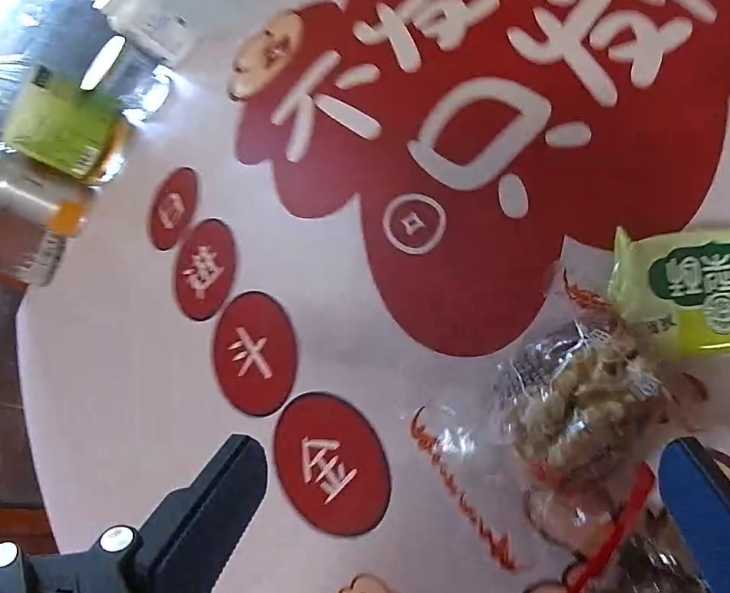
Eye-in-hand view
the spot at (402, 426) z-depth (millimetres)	173
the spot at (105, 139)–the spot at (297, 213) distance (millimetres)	248
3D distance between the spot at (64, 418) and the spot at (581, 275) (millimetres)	386
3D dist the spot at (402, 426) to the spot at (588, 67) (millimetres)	169
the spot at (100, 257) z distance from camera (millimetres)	340
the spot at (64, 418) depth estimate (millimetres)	325
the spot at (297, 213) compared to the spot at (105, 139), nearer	spot at (297, 213)
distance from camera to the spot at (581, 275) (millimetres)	152
